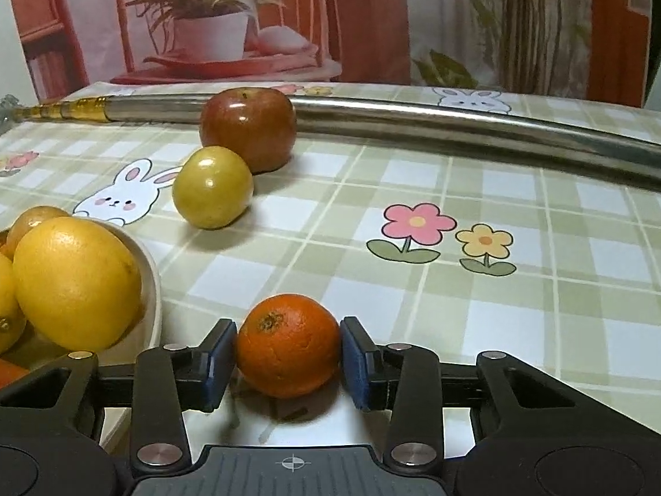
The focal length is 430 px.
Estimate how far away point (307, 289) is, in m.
0.206
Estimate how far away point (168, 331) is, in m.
0.194
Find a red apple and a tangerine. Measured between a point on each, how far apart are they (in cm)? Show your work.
Red apple: at (244, 120), depth ≈ 27.2 cm
Tangerine: at (290, 337), depth ≈ 13.1 cm
Gap across the image ≈ 10.7 cm
Depth gap = 27.2 - 13.1 = 14.1 cm
Straight-line distance = sqrt(gap across the image^2 + depth gap^2) = sqrt(10.7^2 + 14.1^2) = 17.7 cm
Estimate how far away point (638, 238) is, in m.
0.191
